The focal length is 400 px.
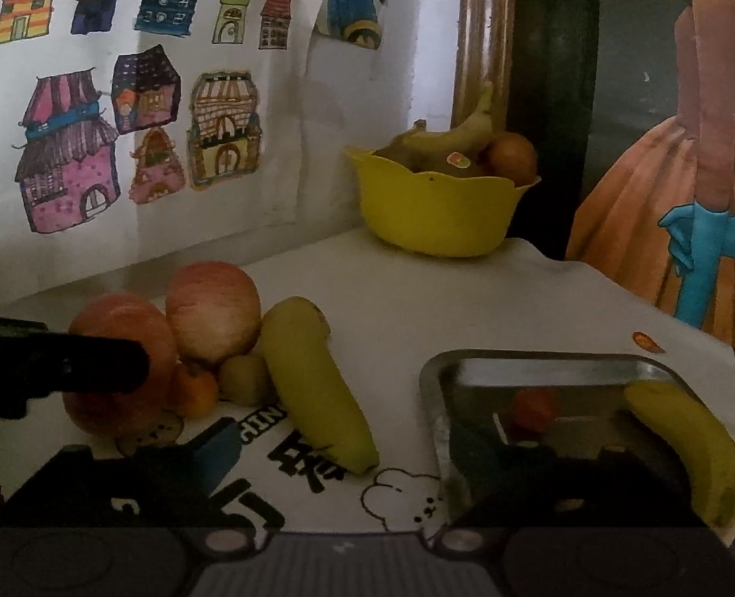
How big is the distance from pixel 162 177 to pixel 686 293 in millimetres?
799

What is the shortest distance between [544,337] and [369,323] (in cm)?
14.5

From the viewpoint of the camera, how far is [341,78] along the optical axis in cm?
41.6

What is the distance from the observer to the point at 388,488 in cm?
16.7

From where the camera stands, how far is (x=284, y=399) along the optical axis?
18.3cm

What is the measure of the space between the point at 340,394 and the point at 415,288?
0.661ft

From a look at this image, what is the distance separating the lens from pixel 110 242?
0.830ft

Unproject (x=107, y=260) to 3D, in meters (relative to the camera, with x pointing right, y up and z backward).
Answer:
(-0.193, 0.032, -0.254)

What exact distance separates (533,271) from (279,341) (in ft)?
1.12

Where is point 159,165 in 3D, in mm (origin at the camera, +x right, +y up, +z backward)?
(-159, 106, -271)

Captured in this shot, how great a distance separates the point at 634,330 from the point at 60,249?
1.652ft

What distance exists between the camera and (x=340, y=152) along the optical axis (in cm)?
45.4

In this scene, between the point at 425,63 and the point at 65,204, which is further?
the point at 425,63

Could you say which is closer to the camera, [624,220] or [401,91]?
[401,91]

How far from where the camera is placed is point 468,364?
9.60 inches

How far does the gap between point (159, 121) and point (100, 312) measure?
0.18 m

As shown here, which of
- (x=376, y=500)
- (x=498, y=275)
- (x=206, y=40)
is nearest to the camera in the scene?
(x=376, y=500)

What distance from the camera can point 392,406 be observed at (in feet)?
0.72

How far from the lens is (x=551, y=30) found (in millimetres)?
553

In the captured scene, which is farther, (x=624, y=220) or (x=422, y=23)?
(x=624, y=220)

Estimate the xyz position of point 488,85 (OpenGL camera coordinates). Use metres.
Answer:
(0.120, 0.211, -0.343)

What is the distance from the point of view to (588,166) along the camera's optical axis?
61.3 centimetres

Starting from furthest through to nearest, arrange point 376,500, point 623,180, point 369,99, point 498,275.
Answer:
point 623,180
point 369,99
point 498,275
point 376,500
